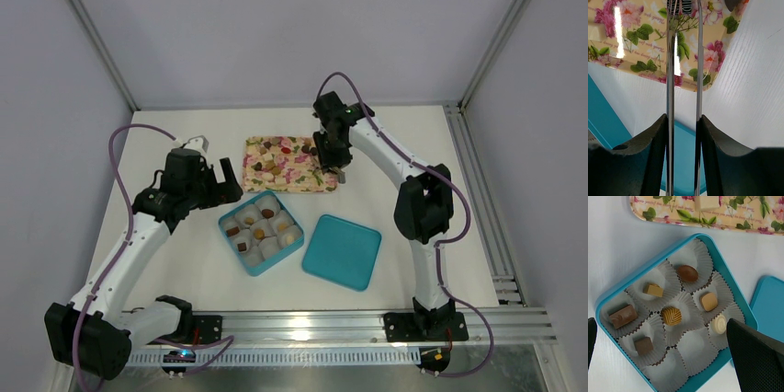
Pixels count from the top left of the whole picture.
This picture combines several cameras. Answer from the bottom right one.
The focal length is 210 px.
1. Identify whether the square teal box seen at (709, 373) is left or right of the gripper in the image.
Right
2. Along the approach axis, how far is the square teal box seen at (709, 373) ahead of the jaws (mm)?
36mm
